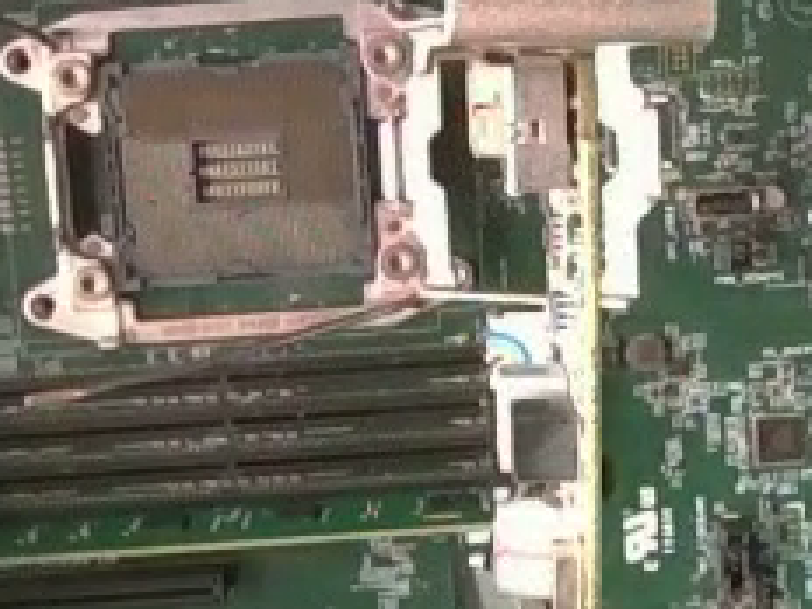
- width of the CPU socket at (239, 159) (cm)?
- ~8 centimetres
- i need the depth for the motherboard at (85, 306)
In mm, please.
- ~312 millimetres
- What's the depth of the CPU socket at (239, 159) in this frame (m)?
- ~0.31 metres
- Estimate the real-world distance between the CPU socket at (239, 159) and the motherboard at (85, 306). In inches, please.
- ~2 inches
